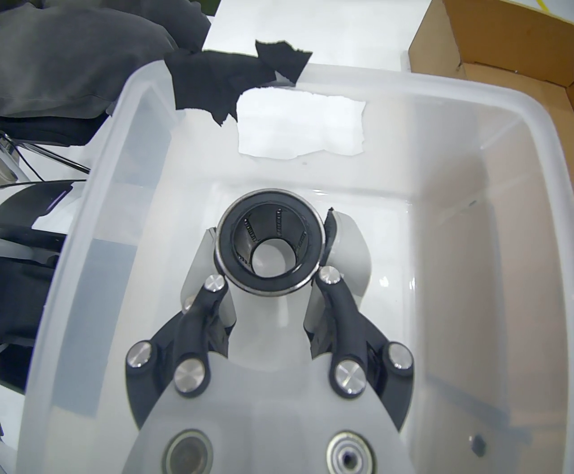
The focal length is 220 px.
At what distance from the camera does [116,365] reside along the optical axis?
0.485 ft

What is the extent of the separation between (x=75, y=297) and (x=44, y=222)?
0.580 metres

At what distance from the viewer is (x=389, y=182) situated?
0.535 feet

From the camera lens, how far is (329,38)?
0.779ft

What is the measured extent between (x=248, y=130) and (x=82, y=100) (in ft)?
1.308

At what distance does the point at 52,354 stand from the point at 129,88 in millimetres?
112

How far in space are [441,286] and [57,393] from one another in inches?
7.88

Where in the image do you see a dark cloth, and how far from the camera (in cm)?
(67, 59), 27.9 cm

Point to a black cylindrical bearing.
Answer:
(268, 244)

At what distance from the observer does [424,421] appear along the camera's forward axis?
129 millimetres

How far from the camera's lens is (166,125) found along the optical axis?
11.9cm

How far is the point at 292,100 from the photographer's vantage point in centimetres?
10.6

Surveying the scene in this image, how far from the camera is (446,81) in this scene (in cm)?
8.9

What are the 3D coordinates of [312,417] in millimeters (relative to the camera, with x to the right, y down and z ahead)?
(8, 46, 50)

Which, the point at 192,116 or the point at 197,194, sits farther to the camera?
the point at 197,194

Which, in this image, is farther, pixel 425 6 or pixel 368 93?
pixel 425 6

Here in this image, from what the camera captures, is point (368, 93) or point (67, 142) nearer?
point (368, 93)

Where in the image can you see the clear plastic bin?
(515,179)

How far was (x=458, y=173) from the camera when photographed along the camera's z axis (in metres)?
0.128

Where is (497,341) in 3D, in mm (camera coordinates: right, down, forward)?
(103, 54, 91)
